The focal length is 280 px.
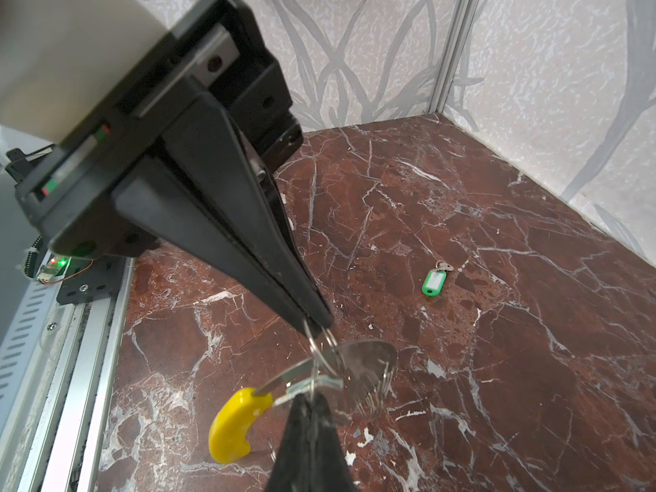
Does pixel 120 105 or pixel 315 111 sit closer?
pixel 120 105

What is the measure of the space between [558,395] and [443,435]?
0.133 metres

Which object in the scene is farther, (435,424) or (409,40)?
(409,40)

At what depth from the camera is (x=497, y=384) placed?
30.5 cm

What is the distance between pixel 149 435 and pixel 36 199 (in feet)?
0.846

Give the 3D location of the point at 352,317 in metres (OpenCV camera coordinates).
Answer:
(0.029, 0.083, 0.346)

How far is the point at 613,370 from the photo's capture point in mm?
324

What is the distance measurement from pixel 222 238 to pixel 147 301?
1.088ft

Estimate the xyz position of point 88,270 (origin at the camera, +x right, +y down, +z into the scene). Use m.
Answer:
(-0.333, 0.032, 0.357)

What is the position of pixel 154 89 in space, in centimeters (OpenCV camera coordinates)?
(-5.9, -4.9, 8.9)

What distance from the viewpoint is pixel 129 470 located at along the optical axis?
230 millimetres

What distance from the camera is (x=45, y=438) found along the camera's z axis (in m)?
0.240

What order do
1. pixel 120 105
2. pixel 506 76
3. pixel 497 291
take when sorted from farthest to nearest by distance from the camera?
1. pixel 506 76
2. pixel 497 291
3. pixel 120 105

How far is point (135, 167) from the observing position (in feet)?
0.270

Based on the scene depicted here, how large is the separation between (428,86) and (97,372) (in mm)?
880

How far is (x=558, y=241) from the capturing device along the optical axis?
0.453 metres

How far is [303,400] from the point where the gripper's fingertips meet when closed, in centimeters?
1.1

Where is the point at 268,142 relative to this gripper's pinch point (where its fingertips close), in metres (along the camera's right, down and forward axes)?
(-0.020, -0.097, 0.037)

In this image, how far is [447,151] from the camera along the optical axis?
623 mm

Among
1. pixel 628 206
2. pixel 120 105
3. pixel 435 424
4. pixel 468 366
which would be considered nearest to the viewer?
pixel 120 105

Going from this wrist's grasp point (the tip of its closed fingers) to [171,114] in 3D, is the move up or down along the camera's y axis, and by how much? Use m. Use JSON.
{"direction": "up", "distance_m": 0.089}

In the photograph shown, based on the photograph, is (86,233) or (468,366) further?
(468,366)

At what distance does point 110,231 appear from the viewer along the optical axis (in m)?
0.095

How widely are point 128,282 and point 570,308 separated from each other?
0.576 m

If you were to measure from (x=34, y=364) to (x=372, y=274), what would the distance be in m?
0.409

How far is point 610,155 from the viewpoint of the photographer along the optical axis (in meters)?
0.483

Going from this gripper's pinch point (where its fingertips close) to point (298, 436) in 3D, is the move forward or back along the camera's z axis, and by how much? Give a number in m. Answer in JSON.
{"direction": "back", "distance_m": 0.022}
